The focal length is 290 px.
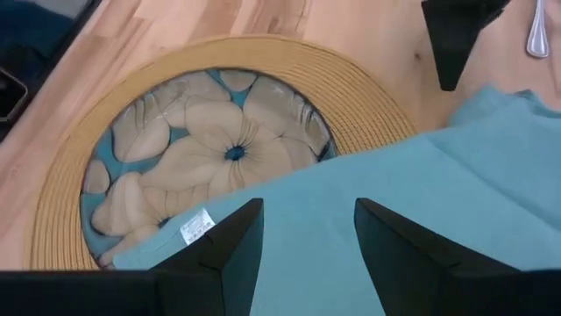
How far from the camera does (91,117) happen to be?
11.37 inches

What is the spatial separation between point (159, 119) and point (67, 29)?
209 millimetres

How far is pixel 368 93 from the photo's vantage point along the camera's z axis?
29.1 cm

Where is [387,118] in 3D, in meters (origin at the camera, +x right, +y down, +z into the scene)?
(0.103, -0.042, 0.279)

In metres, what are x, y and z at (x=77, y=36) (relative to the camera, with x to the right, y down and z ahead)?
(-0.251, -0.152, 0.343)

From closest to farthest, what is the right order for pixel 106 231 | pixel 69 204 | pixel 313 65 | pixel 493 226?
pixel 493 226, pixel 106 231, pixel 69 204, pixel 313 65

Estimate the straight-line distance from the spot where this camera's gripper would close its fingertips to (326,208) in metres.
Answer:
0.114

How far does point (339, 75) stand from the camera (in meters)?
0.300

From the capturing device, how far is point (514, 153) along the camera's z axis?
20.9cm

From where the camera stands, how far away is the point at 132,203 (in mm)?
238

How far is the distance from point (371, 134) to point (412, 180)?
0.071 meters

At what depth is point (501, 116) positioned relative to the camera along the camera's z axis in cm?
21.8

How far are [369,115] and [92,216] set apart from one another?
260 mm

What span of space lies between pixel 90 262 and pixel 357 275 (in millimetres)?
212

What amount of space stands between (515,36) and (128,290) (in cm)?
43.1

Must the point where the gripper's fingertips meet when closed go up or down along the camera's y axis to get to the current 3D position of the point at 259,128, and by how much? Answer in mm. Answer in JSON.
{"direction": "up", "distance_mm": 48}

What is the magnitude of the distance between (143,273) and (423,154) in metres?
0.223

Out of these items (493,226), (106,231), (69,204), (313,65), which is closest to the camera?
(493,226)

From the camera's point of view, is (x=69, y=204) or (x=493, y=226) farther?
(x=69, y=204)

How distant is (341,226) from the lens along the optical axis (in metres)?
0.215

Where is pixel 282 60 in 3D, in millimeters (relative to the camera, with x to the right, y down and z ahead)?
(0, -110, 311)

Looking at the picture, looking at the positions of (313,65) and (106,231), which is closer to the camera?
(106,231)

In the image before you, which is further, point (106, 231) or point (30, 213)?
point (30, 213)

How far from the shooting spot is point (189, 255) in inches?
2.45

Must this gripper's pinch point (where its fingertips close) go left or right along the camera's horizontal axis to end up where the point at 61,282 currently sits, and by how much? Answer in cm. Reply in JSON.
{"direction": "left", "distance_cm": 3.7}

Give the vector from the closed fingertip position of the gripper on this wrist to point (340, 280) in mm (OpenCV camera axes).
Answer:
(31, 68, 95)

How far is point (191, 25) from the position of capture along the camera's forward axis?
0.344 meters
